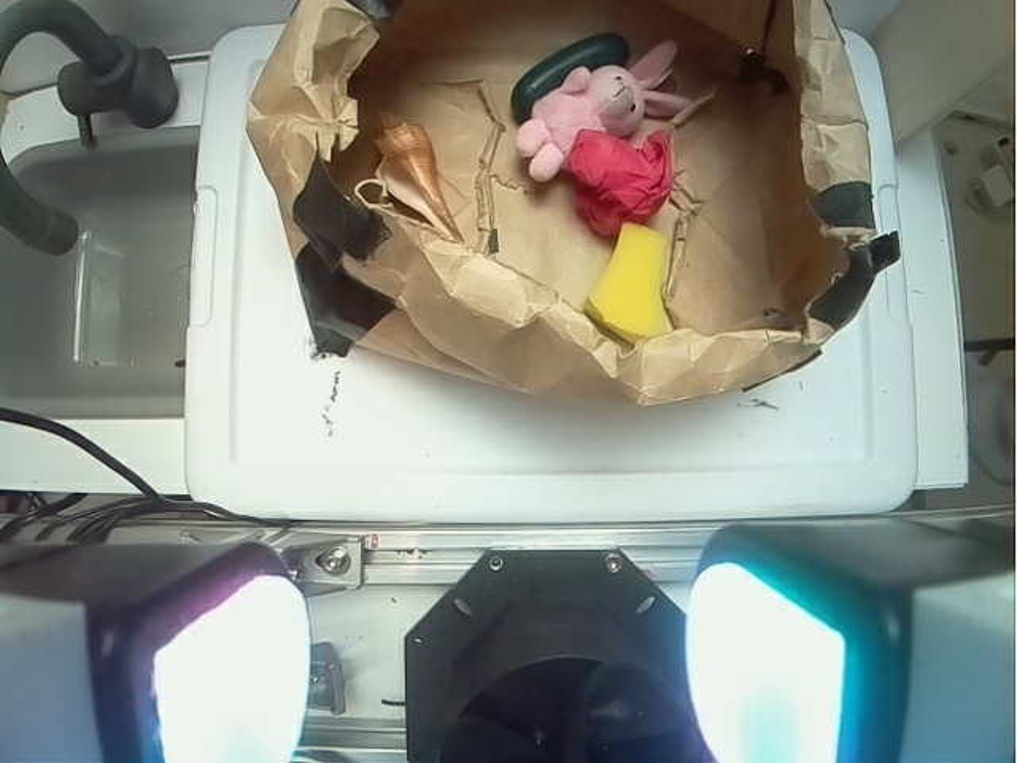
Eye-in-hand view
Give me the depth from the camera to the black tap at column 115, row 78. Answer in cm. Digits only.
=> 26.2
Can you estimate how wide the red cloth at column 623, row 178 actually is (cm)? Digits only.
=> 4.6
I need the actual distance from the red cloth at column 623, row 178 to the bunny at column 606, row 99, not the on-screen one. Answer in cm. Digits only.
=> 5.1
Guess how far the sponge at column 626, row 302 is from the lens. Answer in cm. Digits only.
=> 26.4
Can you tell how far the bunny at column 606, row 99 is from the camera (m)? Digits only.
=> 0.266
